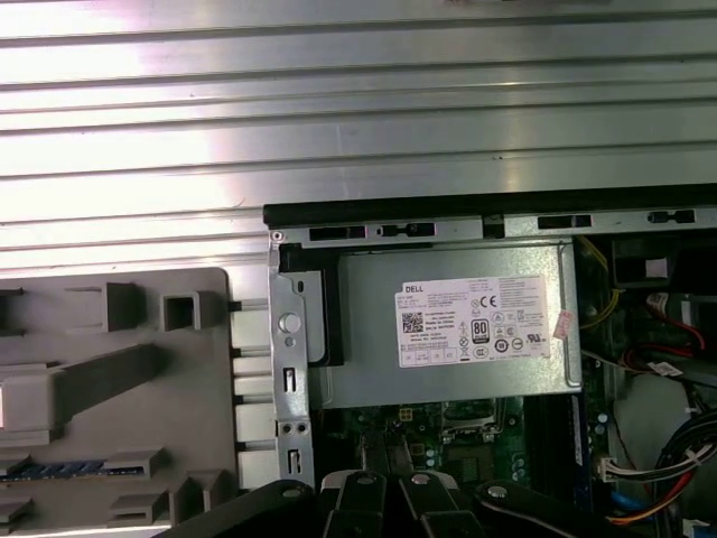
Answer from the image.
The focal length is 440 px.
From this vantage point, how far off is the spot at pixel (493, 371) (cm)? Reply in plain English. The z-distance from the camera to the spot at pixel (493, 371) is 22.4 cm.
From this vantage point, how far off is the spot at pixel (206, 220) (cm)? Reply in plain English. The z-distance from the camera to the spot at pixel (206, 220) is 38.2 cm.
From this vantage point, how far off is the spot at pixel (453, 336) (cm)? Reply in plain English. The z-distance from the camera to the spot at pixel (453, 336) is 22.3 cm.
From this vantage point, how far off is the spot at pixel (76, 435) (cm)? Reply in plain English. The z-distance from the camera to the spot at pixel (76, 435) is 36.6 cm.
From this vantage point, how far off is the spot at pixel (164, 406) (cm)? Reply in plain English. The z-distance from the camera to the spot at pixel (164, 406) is 36.9 cm.
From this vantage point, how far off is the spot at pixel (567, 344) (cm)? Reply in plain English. The z-distance from the camera to the spot at pixel (567, 344) is 22.5 cm.
